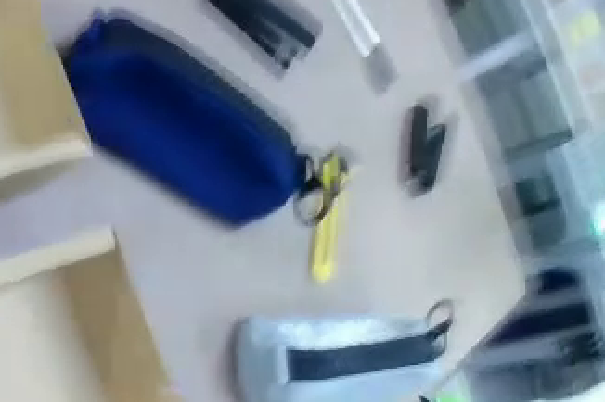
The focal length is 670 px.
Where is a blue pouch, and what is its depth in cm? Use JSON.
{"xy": [158, 110], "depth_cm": 50.9}
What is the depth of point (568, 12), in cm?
171.0
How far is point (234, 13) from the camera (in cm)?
62.9
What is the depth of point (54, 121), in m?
0.434
